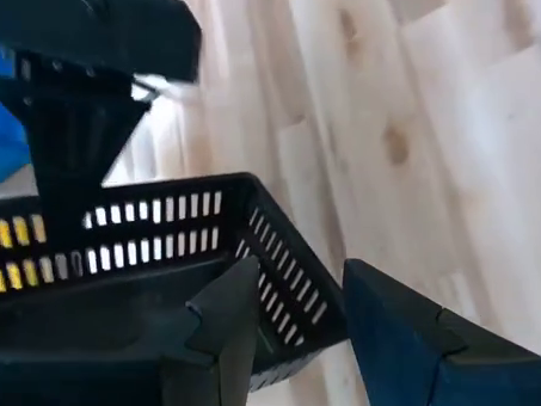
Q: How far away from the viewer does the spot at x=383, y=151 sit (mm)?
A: 336 millimetres
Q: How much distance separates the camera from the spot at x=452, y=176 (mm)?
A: 303 millimetres
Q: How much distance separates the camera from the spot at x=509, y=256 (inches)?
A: 10.8 inches
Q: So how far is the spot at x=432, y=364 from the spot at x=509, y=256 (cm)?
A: 26.1 centimetres
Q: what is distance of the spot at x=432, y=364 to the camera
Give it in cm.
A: 6.0 centimetres
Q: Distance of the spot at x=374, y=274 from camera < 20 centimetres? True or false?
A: true
